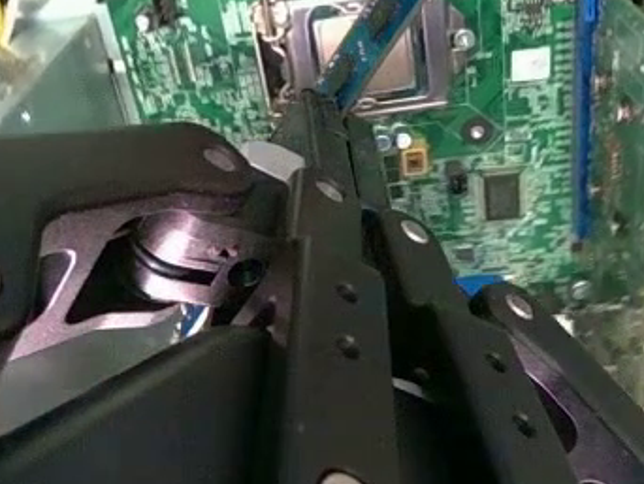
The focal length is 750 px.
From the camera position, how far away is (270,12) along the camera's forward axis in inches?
9.92

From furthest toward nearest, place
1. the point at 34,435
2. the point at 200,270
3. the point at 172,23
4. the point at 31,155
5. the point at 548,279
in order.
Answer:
the point at 548,279, the point at 172,23, the point at 200,270, the point at 31,155, the point at 34,435

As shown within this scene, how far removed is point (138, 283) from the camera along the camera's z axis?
0.368 feet

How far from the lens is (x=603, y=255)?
10.64 inches

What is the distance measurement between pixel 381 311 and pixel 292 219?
2.4 cm

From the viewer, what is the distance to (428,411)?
3.82 inches

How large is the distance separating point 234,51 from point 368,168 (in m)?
0.132

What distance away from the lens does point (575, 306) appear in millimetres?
317

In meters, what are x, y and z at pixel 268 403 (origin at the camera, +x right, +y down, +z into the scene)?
(-0.006, 0.017, 0.080)

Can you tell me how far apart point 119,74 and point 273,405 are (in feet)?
0.745

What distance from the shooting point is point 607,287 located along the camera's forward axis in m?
0.271

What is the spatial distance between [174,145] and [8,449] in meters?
0.061

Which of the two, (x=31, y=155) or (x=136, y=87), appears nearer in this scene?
(x=31, y=155)

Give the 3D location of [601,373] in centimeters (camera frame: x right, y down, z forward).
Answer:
(4.4, 2.1, 12.2)

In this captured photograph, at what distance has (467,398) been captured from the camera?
9.1 cm

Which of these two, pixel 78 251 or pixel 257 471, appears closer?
pixel 257 471

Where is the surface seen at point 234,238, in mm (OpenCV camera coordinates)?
(-14, -1, 120)

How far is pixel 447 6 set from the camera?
249mm

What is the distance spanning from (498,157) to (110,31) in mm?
153

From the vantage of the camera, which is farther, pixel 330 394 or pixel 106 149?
pixel 106 149

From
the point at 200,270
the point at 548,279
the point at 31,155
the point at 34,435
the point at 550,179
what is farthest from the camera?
the point at 548,279

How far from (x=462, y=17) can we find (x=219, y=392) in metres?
0.203

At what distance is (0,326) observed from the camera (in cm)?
7.0
